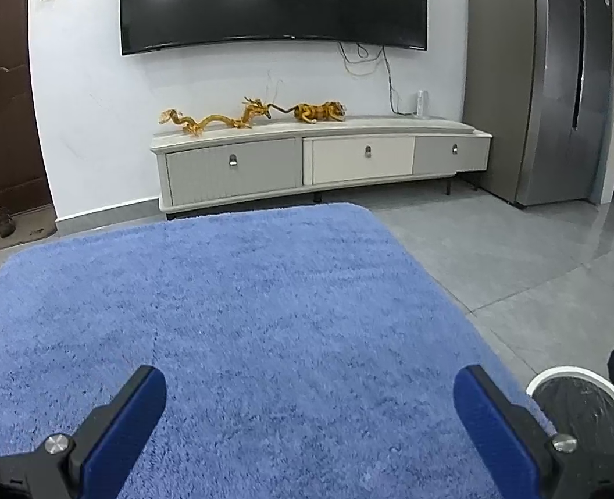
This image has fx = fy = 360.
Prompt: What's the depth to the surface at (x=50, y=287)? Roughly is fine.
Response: 36 cm

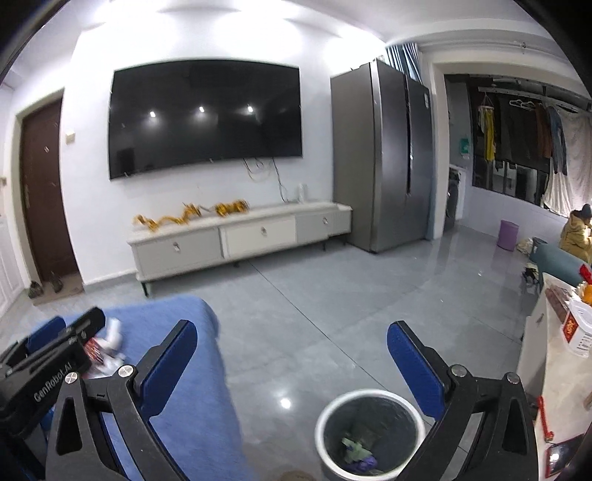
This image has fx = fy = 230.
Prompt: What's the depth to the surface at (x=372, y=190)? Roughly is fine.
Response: 176 cm

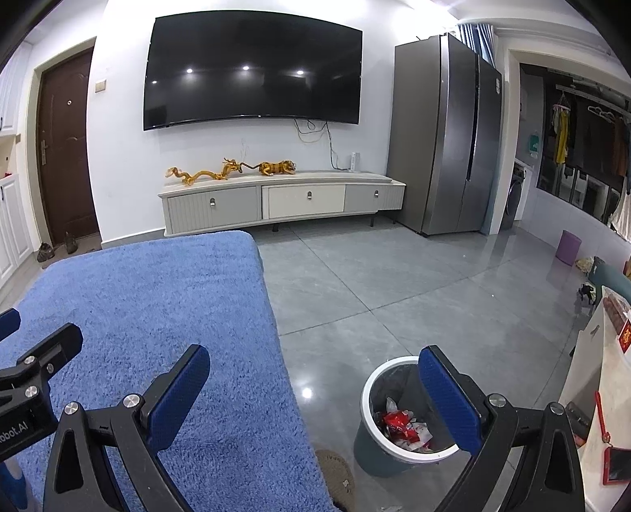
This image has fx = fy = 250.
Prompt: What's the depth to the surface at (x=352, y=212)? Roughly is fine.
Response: 186 cm

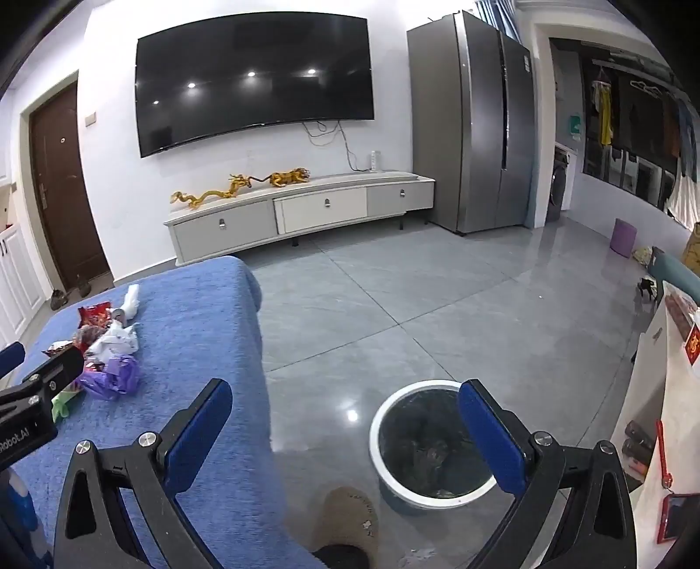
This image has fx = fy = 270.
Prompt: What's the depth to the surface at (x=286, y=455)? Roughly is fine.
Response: 60 cm

